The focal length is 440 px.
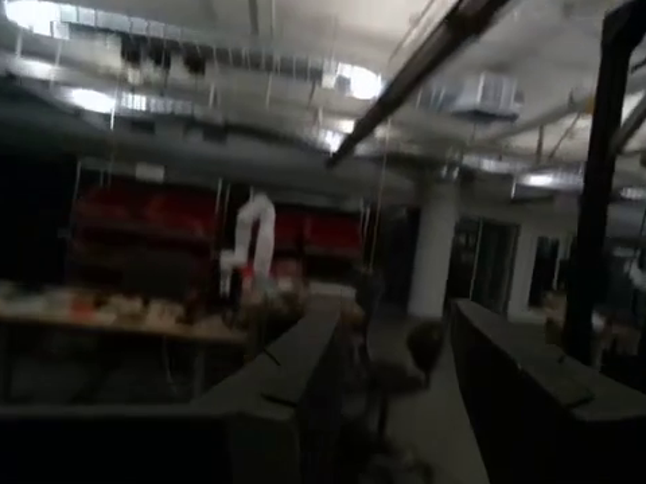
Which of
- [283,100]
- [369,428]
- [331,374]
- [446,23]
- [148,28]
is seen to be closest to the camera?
[331,374]

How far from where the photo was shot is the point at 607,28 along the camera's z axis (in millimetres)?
629

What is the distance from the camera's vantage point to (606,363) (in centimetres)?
480.6

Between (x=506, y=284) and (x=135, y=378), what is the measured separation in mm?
4221

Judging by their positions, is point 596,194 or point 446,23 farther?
point 446,23

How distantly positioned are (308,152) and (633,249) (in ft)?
12.877

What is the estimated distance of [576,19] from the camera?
261.6cm

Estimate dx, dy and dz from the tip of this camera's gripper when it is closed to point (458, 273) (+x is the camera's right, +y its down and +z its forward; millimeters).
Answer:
(1680, 377, 5226)

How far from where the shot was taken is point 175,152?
15.573 ft

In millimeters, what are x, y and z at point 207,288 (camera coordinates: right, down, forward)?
(-766, 313, 3012)

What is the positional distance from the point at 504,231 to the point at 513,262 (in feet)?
1.348

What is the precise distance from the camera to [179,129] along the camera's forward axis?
483.9 cm

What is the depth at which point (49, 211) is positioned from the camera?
3974mm

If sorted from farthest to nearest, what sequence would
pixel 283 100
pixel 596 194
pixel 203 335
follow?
pixel 283 100
pixel 203 335
pixel 596 194

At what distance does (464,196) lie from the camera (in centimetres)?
533.4

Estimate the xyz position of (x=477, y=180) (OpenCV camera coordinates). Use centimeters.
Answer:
(194.5, -77.3, 533.8)

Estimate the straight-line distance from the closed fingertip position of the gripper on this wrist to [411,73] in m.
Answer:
2.393

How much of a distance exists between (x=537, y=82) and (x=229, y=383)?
4204mm

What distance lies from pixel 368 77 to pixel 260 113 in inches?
55.16

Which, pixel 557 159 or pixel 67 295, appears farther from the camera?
pixel 557 159

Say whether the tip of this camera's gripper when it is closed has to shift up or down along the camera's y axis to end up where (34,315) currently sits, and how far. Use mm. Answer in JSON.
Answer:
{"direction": "down", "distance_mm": 400}

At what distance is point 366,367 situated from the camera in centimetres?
280.9

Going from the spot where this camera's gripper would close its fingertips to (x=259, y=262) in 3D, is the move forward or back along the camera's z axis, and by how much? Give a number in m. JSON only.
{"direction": "forward", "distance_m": 2.548}

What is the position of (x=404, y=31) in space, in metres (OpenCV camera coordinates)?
(0.629, -1.622, 3.307)

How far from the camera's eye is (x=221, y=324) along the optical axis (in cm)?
284.7

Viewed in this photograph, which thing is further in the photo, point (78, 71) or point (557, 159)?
point (557, 159)

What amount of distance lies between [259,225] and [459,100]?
2017 mm
